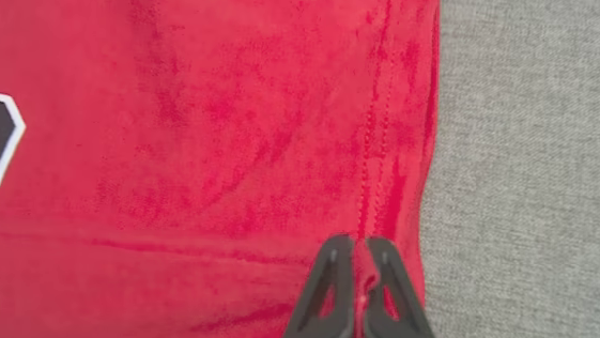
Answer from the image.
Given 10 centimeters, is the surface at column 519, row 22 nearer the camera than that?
No

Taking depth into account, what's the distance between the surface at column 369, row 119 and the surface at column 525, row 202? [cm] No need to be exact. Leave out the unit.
5

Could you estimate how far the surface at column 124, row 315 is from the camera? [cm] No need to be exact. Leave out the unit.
15

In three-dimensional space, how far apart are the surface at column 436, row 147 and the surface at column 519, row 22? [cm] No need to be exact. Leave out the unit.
6

